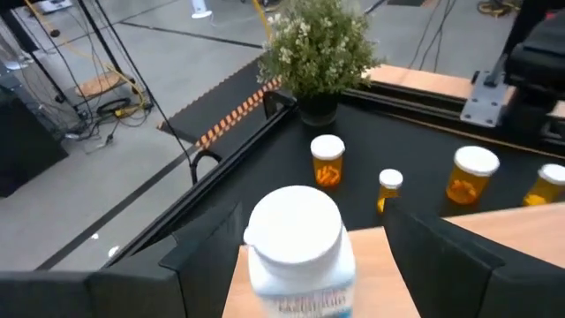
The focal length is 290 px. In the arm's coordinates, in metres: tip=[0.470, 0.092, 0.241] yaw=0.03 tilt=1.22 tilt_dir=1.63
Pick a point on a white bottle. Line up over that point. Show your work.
White bottle: pixel (295, 237)
Spot straight below the gripper: (312, 226)
Gap right in the picture ~ -0.007 m
Gap up in the picture ~ -0.004 m
Picture right, in the arm's axes = (cos(yaw), sin(yaw)) = (cos(0.03), sin(0.03)) = (1.000, 0.030)
Picture up, in the arm's axes = (-sin(yaw), cos(yaw)) = (-0.030, 1.000)
Move = gap right * picture right + gap up * picture up = -0.007 * (1.000, 0.030) + (-0.004) * (-0.030, 1.000) = (-0.007, -0.004) m
Target = tip + move = (0.470, 0.092) + (-0.007, -0.004) = (0.463, 0.088) m
Distance to move = sqrt((-0.007)**2 + (-0.004)**2) = 0.008 m
Lined up before the move (within 0.02 m)? 0.008 < 0.02, so yes
